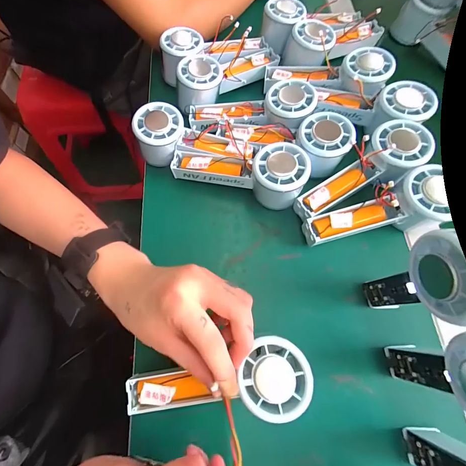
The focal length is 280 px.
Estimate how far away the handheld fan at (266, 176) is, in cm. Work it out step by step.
Edge pixels: (178, 146), (304, 187)
Physical size ≈ 15.4 cm
Size in the image = sqrt((304 - 178)^2 + (187 - 146)^2) = 133 px
Depth = focal length * physical size / size in the image = 280 * 15.4 / 133 = 32.4 cm
